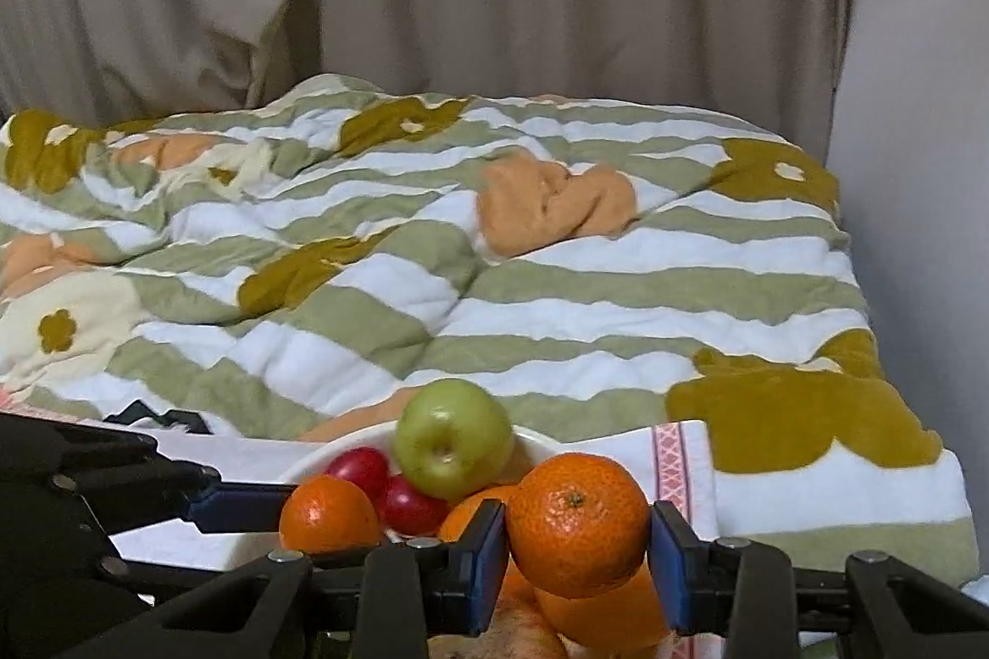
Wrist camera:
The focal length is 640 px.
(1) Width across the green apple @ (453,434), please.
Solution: Approximately 5.0 centimeters
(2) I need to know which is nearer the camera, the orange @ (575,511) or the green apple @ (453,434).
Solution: The orange
